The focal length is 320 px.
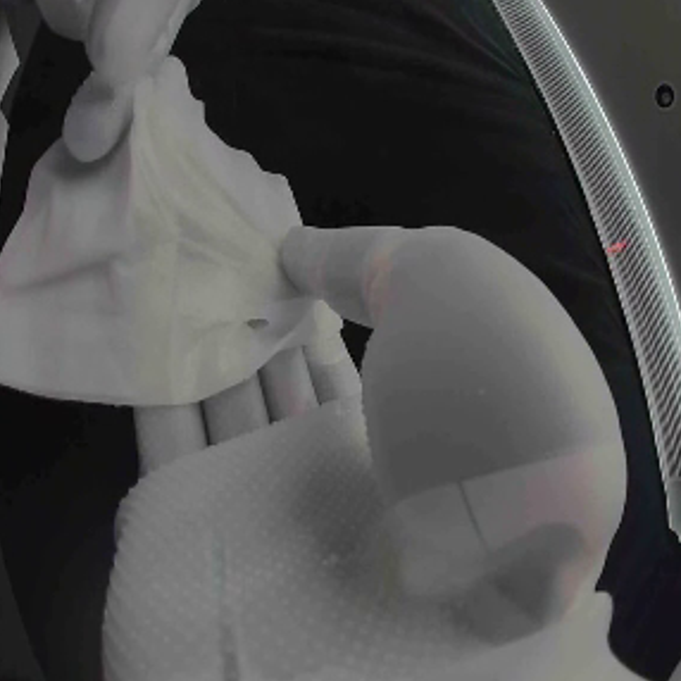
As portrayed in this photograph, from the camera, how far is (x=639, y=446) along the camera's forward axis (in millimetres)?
960

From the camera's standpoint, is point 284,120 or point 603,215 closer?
point 284,120

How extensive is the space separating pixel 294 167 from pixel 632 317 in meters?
1.368

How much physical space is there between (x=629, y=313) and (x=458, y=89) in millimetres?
1024

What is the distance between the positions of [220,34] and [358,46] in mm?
397

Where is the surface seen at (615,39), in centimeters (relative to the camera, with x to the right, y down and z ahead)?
(112.2, -94.1, 75.0)

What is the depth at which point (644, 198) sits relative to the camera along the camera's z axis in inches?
33.51

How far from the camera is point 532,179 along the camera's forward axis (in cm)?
93.5

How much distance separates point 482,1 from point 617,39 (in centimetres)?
68.1

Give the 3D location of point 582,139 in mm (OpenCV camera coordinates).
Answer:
(1022, -644, 998)

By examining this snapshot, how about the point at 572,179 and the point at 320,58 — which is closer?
the point at 320,58

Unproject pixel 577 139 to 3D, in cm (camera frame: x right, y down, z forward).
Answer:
(100.6, -64.9, 101.2)

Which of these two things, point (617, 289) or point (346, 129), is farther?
point (617, 289)

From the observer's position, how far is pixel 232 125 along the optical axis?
0.620m

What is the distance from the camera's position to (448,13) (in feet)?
3.161

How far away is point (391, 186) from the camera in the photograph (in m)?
0.726

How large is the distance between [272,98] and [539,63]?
1261 mm

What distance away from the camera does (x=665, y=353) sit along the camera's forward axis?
0.897 m

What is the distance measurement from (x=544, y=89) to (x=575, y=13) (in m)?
0.344

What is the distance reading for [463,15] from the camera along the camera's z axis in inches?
39.28

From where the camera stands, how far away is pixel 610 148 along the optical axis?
0.909m
